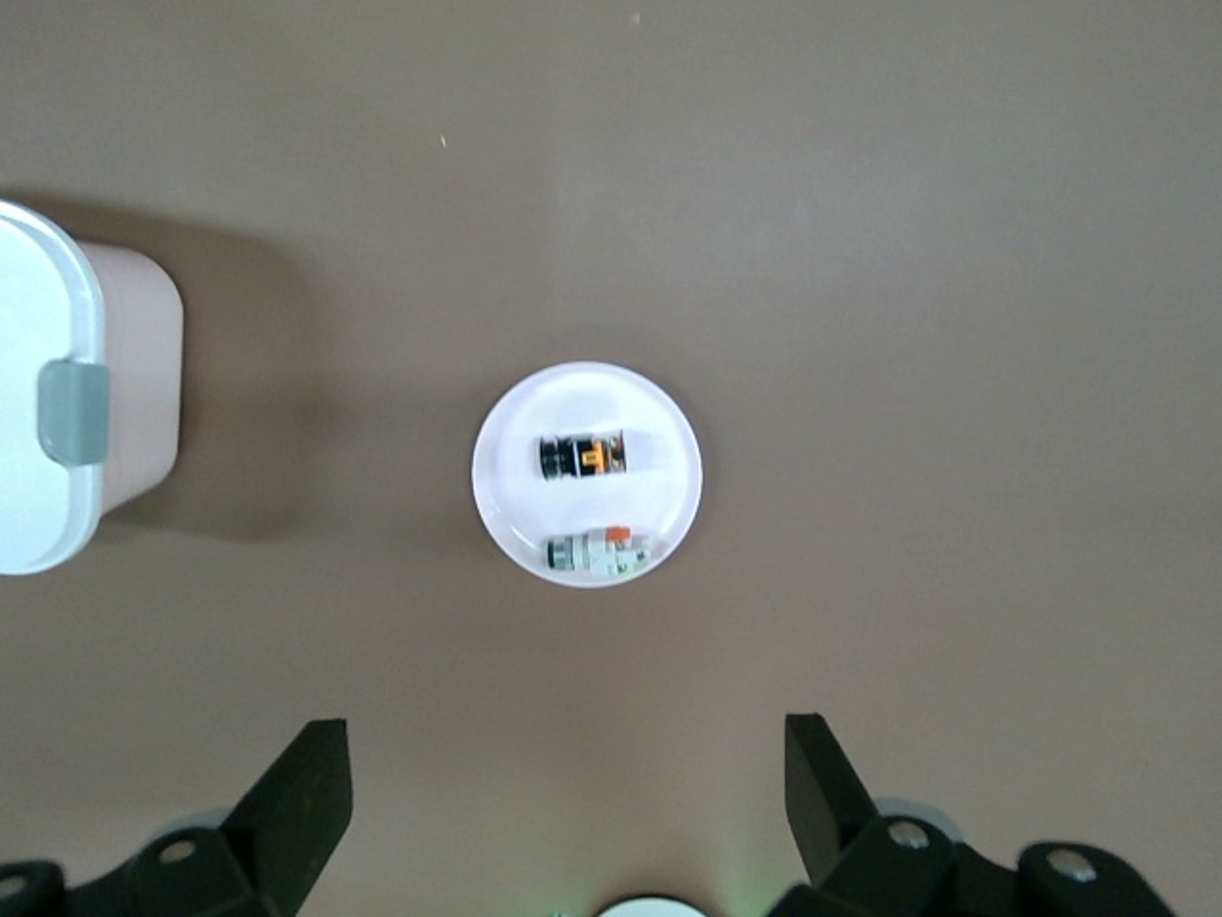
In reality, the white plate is 186 mm wide.
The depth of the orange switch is 572 mm.
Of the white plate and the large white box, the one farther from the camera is the white plate.
